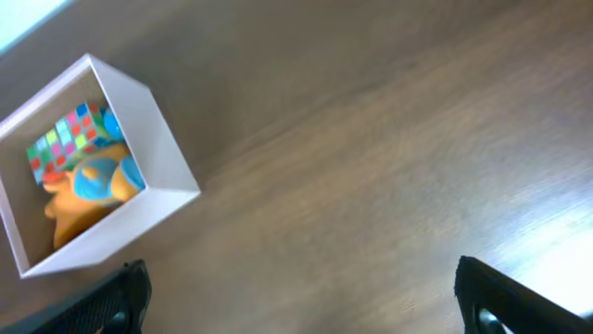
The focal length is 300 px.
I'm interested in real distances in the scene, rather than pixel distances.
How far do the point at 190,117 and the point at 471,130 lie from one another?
0.363 meters

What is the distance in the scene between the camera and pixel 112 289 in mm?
78

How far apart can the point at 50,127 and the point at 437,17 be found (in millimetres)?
534

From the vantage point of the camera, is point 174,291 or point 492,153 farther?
point 174,291

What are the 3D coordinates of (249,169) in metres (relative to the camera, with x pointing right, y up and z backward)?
(-0.058, -0.005, -0.396)

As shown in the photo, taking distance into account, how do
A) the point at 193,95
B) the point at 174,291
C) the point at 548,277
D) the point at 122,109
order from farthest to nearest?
the point at 193,95, the point at 174,291, the point at 122,109, the point at 548,277

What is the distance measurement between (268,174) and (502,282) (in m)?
0.327

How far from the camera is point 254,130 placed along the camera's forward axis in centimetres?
40.4

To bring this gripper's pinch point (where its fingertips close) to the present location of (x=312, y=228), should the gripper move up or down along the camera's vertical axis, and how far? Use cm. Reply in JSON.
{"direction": "down", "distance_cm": 4.1}

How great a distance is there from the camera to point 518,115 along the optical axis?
13.00 inches

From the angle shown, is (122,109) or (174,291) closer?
(122,109)

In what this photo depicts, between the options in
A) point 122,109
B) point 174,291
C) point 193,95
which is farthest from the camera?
point 193,95

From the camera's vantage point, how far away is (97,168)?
1.210 feet

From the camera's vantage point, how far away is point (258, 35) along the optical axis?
0.428 m

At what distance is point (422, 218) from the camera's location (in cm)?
33.6

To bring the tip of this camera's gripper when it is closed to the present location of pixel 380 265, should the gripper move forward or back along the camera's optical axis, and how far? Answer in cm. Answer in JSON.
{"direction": "forward", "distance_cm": 24.3}

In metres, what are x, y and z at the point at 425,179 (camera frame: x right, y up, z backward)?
(0.150, -0.016, -0.342)

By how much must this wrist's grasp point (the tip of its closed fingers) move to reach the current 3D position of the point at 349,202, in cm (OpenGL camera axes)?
(6.7, -0.9, -26.3)

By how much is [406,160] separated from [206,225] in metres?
0.266

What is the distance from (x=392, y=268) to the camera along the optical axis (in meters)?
0.335

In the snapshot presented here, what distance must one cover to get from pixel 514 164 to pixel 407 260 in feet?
0.511

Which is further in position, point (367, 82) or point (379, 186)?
point (367, 82)

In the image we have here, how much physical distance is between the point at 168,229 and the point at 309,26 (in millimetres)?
338

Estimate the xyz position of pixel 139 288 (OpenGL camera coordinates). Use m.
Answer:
(-0.047, -0.037, -0.091)

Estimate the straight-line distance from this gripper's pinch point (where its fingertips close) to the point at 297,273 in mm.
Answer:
280

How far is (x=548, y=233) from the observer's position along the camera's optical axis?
0.306 metres

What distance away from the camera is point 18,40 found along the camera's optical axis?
0.542m
